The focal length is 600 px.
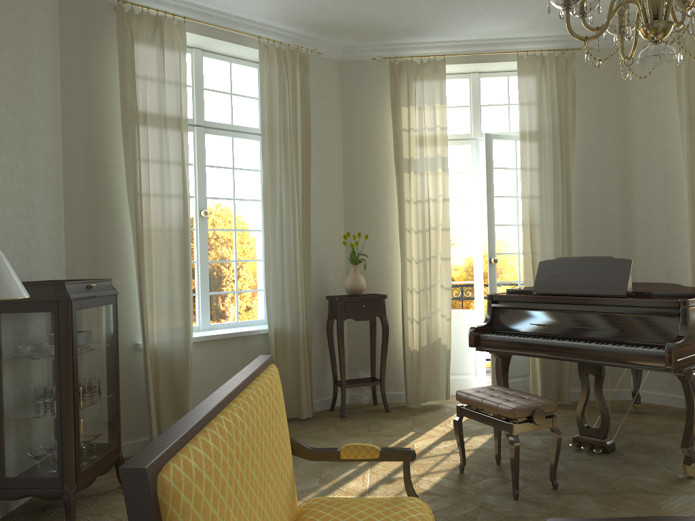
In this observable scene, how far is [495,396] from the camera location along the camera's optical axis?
12.7 feet

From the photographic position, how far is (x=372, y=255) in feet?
20.1

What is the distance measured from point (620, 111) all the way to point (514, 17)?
150cm

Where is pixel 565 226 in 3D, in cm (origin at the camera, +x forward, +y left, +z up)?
(579, -210, 32)

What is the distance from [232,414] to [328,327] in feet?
13.7

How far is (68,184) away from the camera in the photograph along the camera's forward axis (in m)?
4.38

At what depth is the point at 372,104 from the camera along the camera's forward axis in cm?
611

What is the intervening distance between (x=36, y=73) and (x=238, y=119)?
1962 mm

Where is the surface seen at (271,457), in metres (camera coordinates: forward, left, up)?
(1.95, 0.24, -0.64)

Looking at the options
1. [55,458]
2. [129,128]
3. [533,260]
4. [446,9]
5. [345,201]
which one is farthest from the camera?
[345,201]

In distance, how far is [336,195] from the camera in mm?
6068

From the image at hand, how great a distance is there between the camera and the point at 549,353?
13.9ft

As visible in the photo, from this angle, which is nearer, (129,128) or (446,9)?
(129,128)

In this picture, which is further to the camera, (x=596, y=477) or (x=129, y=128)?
(x=129, y=128)

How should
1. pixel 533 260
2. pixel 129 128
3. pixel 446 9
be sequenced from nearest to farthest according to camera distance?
pixel 129 128 < pixel 446 9 < pixel 533 260

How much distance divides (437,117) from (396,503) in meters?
4.47

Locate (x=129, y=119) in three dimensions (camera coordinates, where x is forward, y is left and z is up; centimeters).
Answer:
(450, 163, 106)

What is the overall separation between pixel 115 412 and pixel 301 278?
2118mm

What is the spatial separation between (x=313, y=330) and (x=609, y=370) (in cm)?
295

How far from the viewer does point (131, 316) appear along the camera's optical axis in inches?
184

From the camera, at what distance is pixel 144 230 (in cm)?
460

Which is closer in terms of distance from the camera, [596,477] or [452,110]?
[596,477]

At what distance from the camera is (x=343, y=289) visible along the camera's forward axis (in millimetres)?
6114
